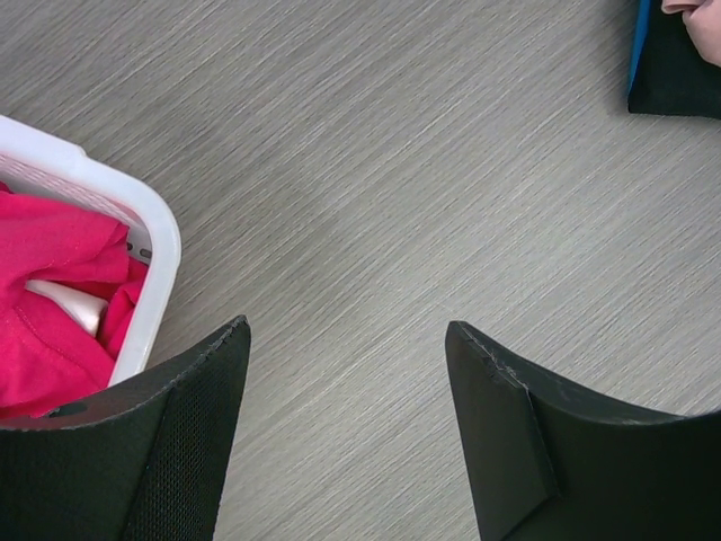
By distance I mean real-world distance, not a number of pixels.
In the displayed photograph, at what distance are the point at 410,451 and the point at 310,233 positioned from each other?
183 mm

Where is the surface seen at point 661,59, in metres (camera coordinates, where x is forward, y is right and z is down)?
(0.297, 0.204, -0.145)

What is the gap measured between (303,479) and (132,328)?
0.621ft

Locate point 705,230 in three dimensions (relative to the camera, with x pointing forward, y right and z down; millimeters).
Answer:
(343, 270, -33)

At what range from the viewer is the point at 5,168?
0.834 ft

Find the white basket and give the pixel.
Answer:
(151, 253)

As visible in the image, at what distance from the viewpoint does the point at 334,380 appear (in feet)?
1.091

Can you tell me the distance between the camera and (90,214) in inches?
10.73

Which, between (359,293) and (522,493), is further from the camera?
(359,293)

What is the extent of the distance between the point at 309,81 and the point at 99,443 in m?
0.302

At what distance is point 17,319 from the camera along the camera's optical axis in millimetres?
239

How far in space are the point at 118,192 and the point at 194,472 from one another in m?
0.164

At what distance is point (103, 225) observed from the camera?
0.893ft

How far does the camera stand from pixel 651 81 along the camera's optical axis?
0.303 metres

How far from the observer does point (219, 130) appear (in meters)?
0.315

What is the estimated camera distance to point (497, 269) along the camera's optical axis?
33.4cm

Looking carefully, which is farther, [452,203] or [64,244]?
[452,203]

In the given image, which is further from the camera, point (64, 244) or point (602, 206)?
point (602, 206)
